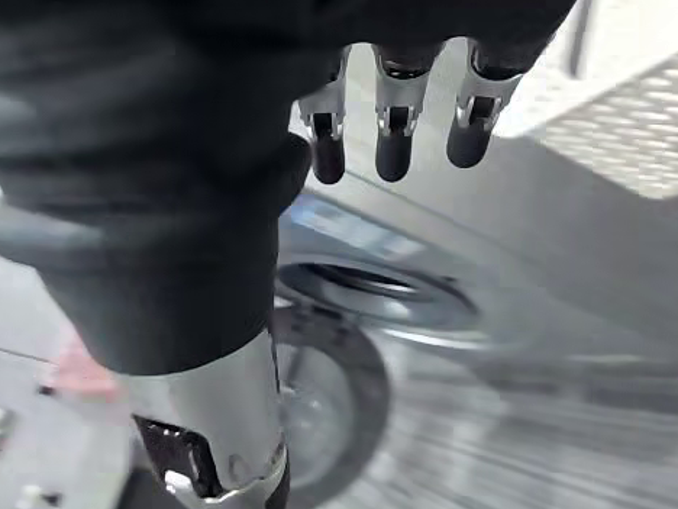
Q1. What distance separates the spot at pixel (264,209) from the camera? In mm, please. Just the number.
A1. 69

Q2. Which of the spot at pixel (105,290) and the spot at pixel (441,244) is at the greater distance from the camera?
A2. spot at pixel (441,244)

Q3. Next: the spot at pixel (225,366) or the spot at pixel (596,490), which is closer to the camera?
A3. spot at pixel (225,366)

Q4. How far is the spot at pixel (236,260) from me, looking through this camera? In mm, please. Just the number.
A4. 71

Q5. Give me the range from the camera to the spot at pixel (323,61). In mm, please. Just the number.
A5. 68

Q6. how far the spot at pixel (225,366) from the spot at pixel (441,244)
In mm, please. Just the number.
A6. 362

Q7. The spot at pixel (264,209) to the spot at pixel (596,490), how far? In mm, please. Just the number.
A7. 852

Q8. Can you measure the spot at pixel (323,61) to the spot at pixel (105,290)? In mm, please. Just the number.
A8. 48

